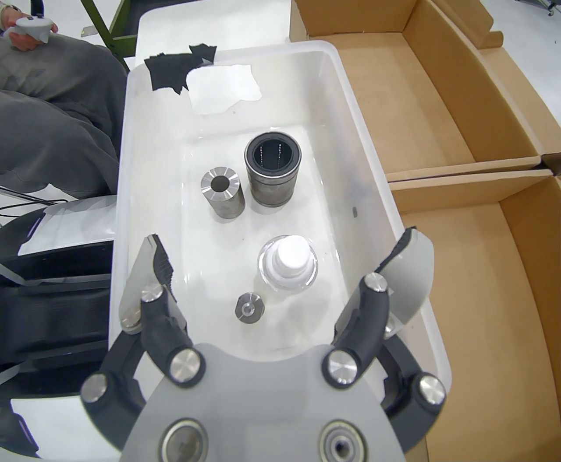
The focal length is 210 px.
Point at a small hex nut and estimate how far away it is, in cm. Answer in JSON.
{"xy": [250, 309], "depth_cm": 17.3}
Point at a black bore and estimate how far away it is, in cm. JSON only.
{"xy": [273, 171], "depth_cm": 18.6}
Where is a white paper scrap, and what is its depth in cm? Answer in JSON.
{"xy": [224, 89], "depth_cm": 22.2}
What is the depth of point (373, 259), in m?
0.170
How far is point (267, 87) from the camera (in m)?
0.228
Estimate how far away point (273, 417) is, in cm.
4.8
